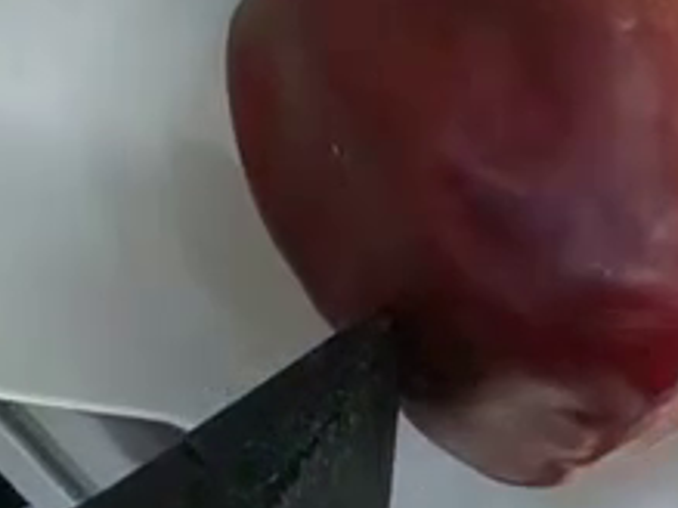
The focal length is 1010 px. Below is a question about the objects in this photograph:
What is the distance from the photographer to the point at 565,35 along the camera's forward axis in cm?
9.4

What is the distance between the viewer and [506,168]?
94mm

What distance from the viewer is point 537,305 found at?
9.5 cm

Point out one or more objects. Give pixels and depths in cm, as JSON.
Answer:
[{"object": "red apple", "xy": [524, 109], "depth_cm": 9.4}]

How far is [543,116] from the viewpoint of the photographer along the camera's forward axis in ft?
0.31

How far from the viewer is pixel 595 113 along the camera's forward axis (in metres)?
0.09

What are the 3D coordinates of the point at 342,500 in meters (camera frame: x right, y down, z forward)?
(0.001, 0.020, 0.085)

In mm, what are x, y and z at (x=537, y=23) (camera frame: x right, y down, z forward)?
(19, -22, 95)

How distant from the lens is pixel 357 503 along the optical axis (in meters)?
0.09

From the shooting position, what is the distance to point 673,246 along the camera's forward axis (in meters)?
0.09

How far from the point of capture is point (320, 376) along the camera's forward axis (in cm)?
9.0

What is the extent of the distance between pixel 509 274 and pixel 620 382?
1.6 cm
